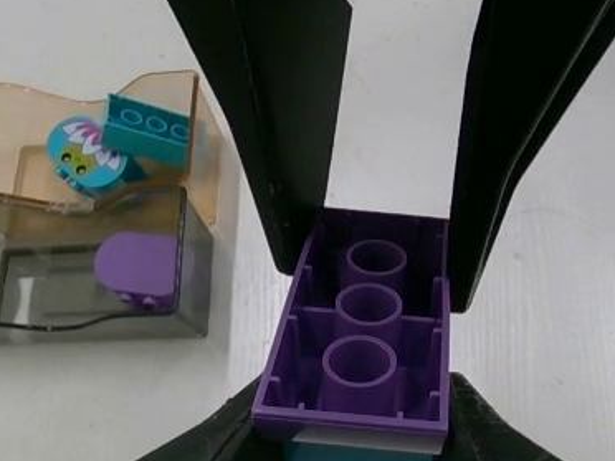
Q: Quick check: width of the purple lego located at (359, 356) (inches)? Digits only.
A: 1.3
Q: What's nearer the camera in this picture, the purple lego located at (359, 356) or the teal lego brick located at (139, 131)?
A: purple lego
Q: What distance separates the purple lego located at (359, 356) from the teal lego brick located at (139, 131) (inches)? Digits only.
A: 13.4
